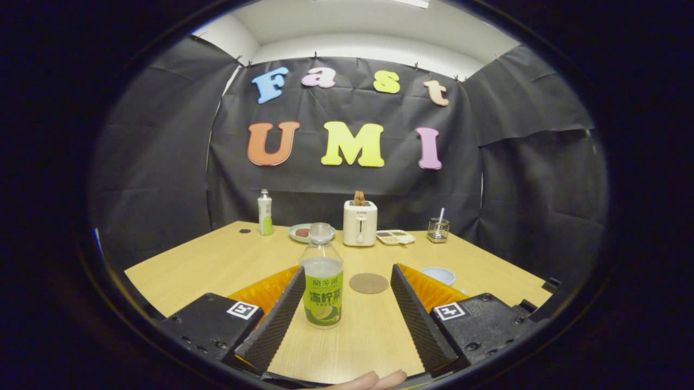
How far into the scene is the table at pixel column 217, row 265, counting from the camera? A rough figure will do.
approximately 325 mm
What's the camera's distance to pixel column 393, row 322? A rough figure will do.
approximately 222 mm
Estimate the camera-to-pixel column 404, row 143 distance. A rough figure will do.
approximately 926 mm
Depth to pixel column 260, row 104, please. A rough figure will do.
approximately 832 mm
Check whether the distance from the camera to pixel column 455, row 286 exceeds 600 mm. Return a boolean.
false
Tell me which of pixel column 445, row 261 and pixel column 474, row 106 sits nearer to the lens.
pixel column 445, row 261
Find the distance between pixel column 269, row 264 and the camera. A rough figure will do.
approximately 407 mm
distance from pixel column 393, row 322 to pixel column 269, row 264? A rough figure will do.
approximately 353 mm
